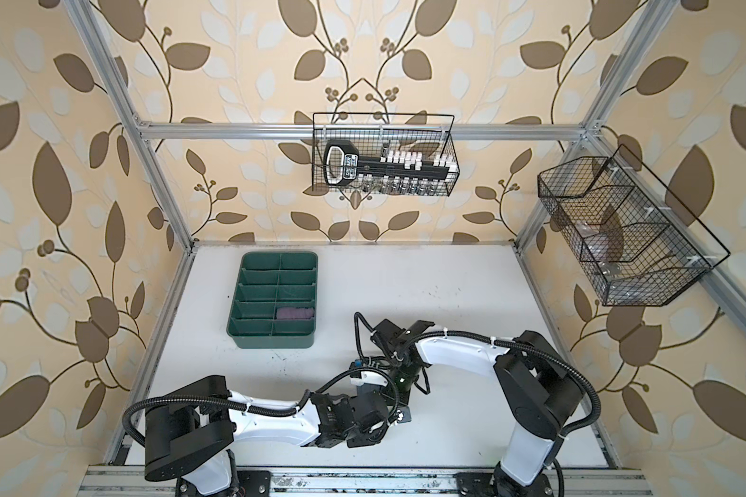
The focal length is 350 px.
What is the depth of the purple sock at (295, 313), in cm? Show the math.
True size ≈ 11.0 cm
Edges: (276, 313), (314, 313)
Size in pixels = 314 − 276 = 38 px
Distance = focal length × true size ÷ size in pixels = 350 × 11.0 ÷ 38 = 101.3 cm
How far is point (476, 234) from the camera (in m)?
1.239
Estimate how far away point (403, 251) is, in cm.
121.8
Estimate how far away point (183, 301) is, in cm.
108.9
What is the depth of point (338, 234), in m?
1.237
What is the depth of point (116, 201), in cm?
87.8
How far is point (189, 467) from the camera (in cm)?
44.9
